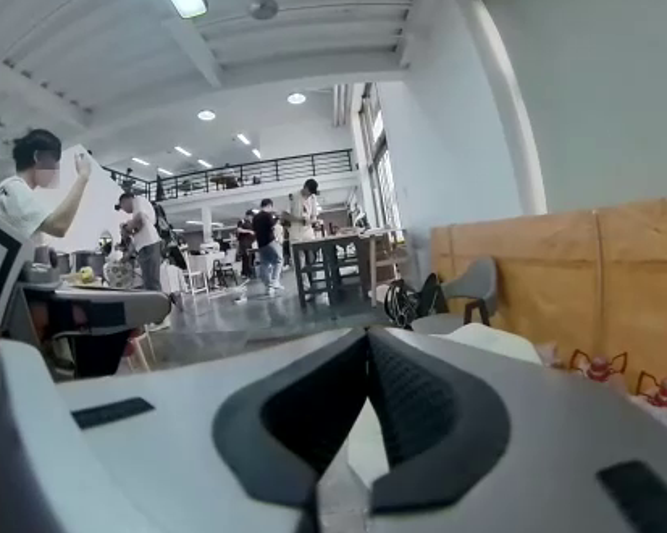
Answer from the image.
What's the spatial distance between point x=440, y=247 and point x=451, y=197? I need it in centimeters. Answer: 47.1 cm
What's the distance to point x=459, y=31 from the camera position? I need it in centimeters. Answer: 96.9 cm
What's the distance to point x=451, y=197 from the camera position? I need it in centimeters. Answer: 176.6 cm
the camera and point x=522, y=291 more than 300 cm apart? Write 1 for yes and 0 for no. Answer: 0
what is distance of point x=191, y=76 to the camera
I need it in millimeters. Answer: 1878 mm
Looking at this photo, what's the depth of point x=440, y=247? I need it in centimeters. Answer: 202.9 cm
